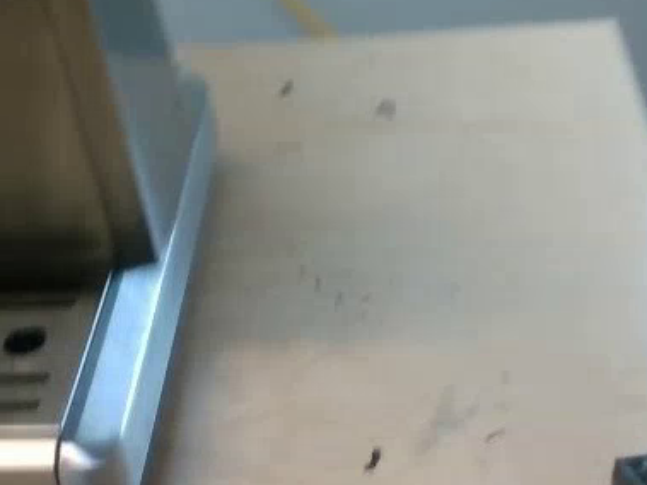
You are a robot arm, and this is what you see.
Where along the depth axis is the point at 373,178, counting from the camera?
a) 25.3 inches
b) 143.5 inches
c) 45.1 inches
d) 80.5 inches

a) 25.3 inches

Which one is more in the foreground, the point at 69,350 or the point at 552,171?
a) the point at 552,171
b) the point at 69,350

b) the point at 69,350

What's the distance from my viewpoint to the point at 152,202?
a) 19.6 inches
b) 41.2 inches
c) 86.9 inches
d) 9.3 inches

a) 19.6 inches

Estimate the distance from the camera to the point at 557,253.
a) 22.6 inches
b) 12.4 inches
c) 41.3 inches

a) 22.6 inches

Is the point at 550,289 more distant from the camera than 30 inches?
a) Yes
b) No

b) No

What is the direct line distance between the point at 373,178 and the point at 152,202?
a) 4.8 inches
b) 7.3 inches
c) 11.1 inches

b) 7.3 inches

